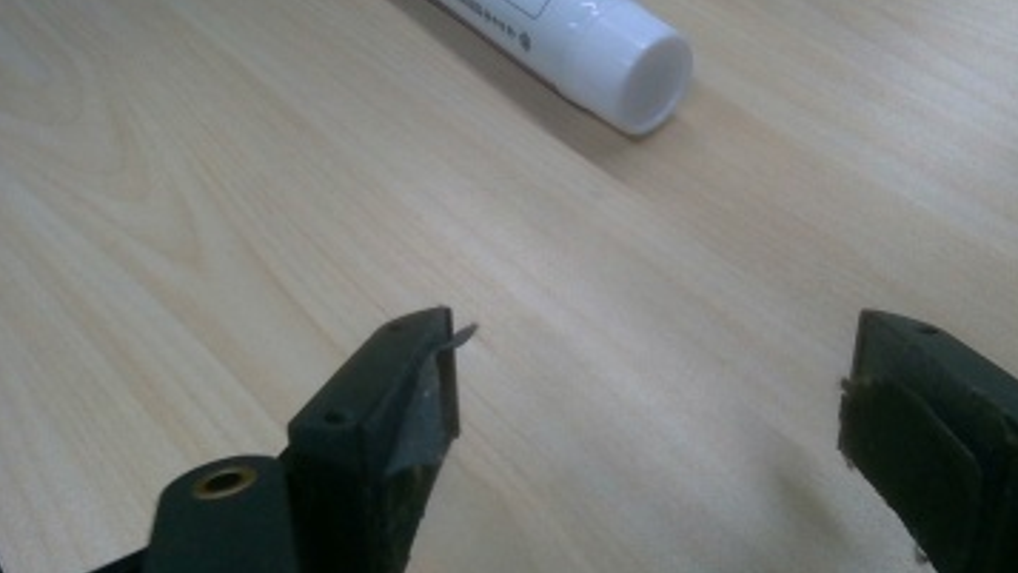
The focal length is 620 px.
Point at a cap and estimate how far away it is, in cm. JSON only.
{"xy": [628, 72], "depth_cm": 14.8}
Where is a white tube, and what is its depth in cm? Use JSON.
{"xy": [557, 15], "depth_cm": 15.4}
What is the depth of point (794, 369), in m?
0.137
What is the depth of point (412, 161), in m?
0.172
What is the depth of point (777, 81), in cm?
18.1
